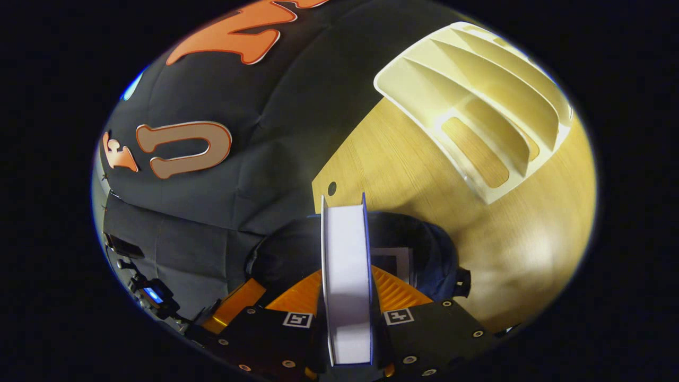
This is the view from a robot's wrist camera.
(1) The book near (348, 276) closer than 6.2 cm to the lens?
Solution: No
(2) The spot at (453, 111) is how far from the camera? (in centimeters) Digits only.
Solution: 23.9
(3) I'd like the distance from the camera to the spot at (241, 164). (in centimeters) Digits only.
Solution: 49.1
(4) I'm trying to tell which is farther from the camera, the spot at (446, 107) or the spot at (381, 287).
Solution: spot at (446, 107)
